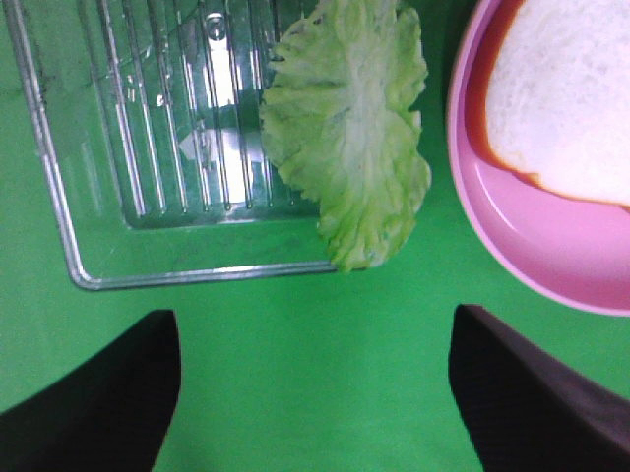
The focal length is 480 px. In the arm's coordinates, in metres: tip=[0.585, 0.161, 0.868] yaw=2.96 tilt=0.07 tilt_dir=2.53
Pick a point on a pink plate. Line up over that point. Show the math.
Pink plate: at (565, 248)
Where the gripper would land: (292, 177)
Gap right in the image: about 0.142 m
Gap up in the image: about -0.035 m
Image right, in the arm's axes = (cos(yaw), sin(yaw)) = (cos(2.96), sin(2.96)) = (-0.984, 0.181)
Image up, in the arm's axes = (-sin(yaw), cos(yaw)) = (-0.181, -0.984)
Move = gap right * image right + gap up * image up = 0.142 * (-0.984, 0.181) + (-0.035) * (-0.181, -0.984) = (-0.133, 0.060) m
Target = tip + move = (0.585, 0.161) + (-0.133, 0.060) = (0.452, 0.221) m
Length of the move = sqrt((-0.133)^2 + 0.060^2) = 0.146 m
Already lined up (within 0.02 m)? 0.146 >= 0.02, so no
